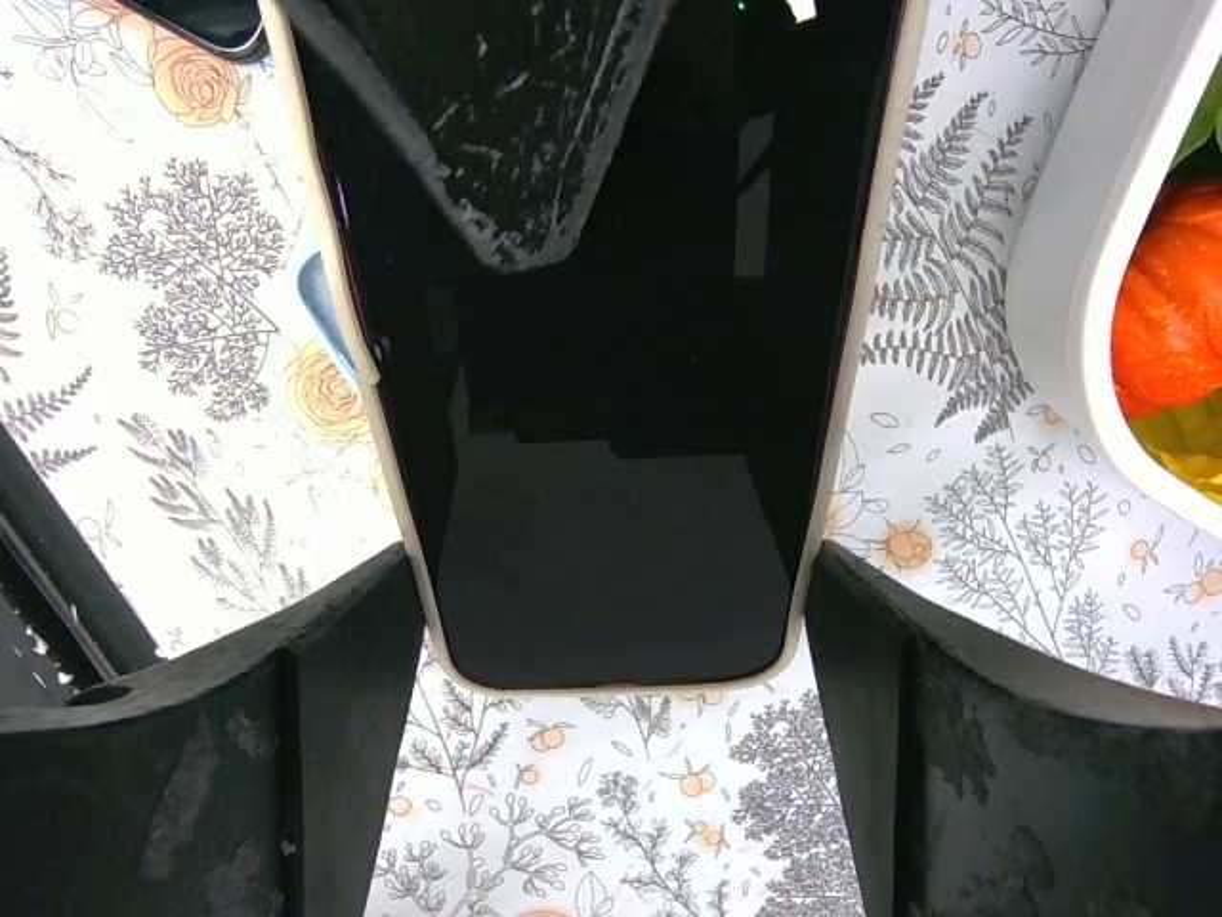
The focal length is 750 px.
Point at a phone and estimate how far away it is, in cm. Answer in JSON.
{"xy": [592, 249], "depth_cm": 10.0}
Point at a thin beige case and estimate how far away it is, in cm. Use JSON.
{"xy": [277, 27], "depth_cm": 8.1}
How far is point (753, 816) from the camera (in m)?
0.33
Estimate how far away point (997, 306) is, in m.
0.28
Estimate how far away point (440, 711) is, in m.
0.30
